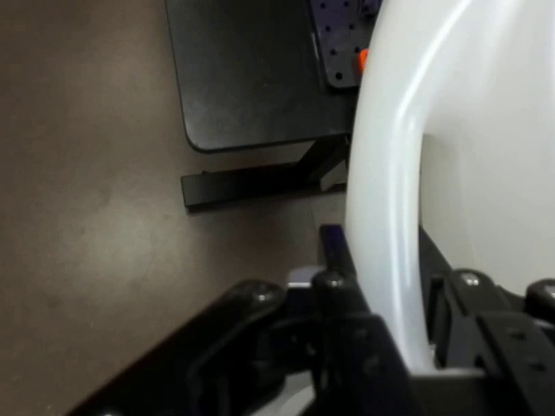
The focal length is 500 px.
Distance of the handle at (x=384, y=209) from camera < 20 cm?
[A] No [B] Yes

B

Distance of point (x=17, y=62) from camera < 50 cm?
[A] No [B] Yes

A

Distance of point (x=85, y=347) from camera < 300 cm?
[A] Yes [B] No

A

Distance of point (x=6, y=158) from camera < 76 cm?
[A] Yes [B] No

B

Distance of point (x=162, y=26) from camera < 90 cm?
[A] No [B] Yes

A

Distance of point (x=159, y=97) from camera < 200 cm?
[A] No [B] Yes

B

